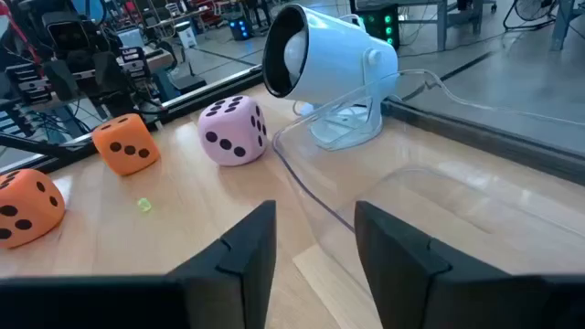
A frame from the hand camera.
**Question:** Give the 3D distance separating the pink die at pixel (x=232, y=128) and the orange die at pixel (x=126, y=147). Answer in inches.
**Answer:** Just about 8.3 in.

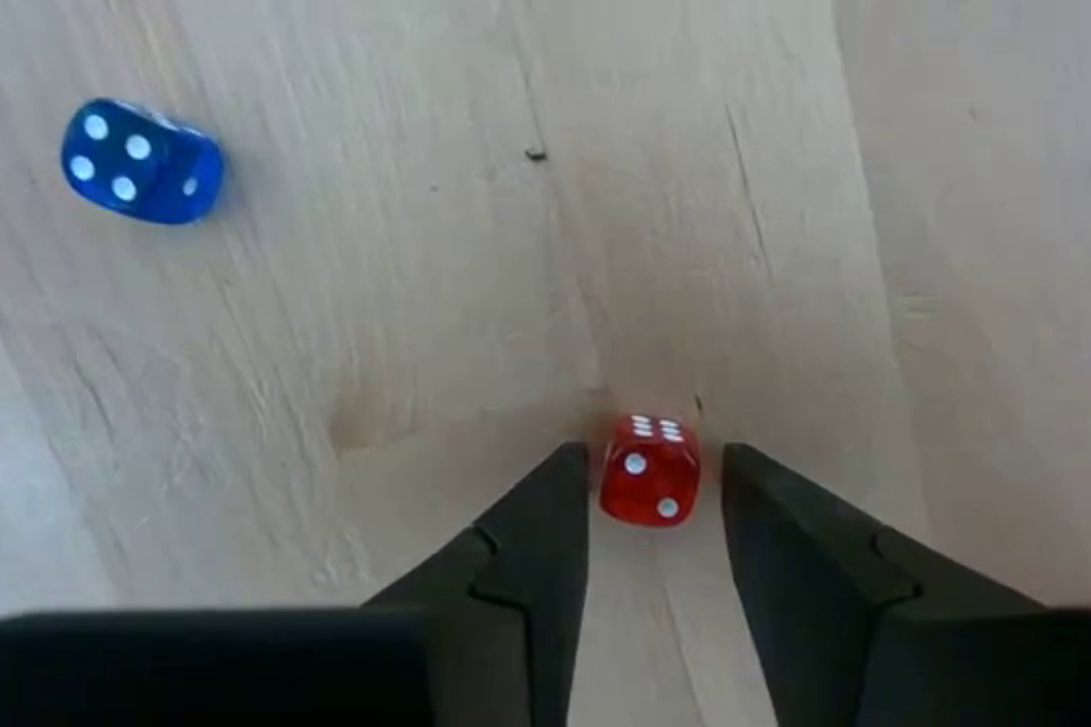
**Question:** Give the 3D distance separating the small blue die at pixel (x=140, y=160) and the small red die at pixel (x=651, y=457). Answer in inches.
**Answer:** Just about 3.2 in.

